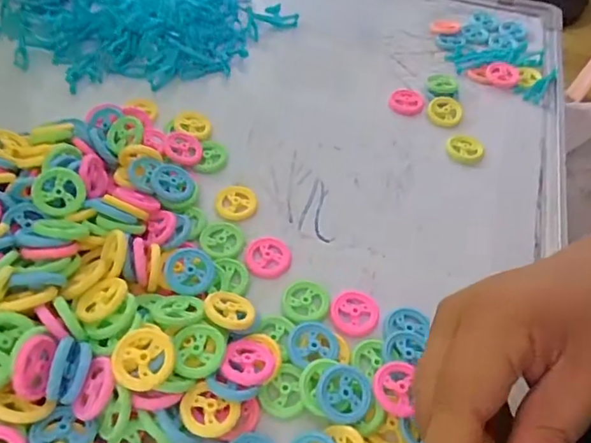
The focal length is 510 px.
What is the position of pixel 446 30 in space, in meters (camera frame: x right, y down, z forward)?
(0.154, -0.196, 0.519)

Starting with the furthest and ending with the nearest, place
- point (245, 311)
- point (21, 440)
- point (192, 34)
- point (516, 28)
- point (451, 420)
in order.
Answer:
point (516, 28)
point (192, 34)
point (245, 311)
point (21, 440)
point (451, 420)

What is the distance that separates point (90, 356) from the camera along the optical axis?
25.8cm

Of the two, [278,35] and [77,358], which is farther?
[278,35]

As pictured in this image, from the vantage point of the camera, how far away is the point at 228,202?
0.364 metres

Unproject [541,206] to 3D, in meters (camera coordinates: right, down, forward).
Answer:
(0.184, -0.011, 0.380)

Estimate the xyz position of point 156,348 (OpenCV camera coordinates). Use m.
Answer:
(-0.069, 0.063, 0.251)

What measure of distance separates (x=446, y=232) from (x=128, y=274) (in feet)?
0.714

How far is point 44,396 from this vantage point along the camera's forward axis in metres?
0.244

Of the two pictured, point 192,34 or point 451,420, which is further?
point 192,34

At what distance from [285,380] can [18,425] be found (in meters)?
0.133

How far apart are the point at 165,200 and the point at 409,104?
229mm

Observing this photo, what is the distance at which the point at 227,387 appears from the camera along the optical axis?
0.259 metres

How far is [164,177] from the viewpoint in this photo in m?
0.352

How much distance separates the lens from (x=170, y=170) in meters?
0.355

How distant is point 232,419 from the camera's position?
0.256 m

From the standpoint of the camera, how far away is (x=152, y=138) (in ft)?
1.253

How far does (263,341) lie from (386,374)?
71mm

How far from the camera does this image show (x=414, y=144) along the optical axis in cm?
41.3

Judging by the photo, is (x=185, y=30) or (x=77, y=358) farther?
(x=185, y=30)

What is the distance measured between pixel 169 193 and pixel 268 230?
2.84 inches

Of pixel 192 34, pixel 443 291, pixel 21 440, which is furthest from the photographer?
pixel 192 34
